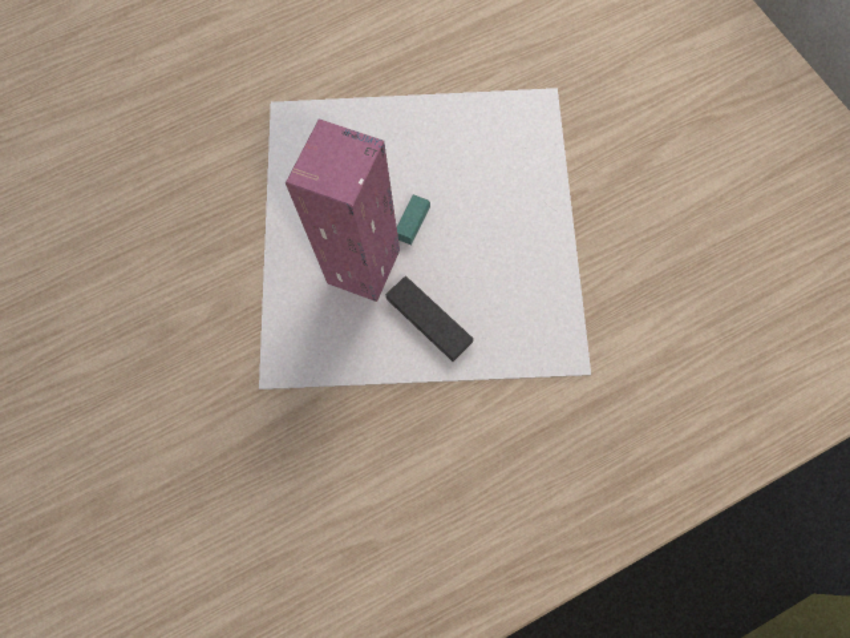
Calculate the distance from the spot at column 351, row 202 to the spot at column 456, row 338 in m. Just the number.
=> 0.18
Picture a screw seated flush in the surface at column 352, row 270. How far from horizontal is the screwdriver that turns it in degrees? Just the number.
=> 0
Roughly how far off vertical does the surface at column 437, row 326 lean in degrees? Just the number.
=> 90
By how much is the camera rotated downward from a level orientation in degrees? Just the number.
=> 71
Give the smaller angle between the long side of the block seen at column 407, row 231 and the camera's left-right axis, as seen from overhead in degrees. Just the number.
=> 66
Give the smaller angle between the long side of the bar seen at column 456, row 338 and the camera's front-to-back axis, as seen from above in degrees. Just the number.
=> 41
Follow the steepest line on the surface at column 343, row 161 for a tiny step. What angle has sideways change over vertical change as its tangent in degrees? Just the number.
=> 90
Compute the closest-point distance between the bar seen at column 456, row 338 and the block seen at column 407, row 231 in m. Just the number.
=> 0.03
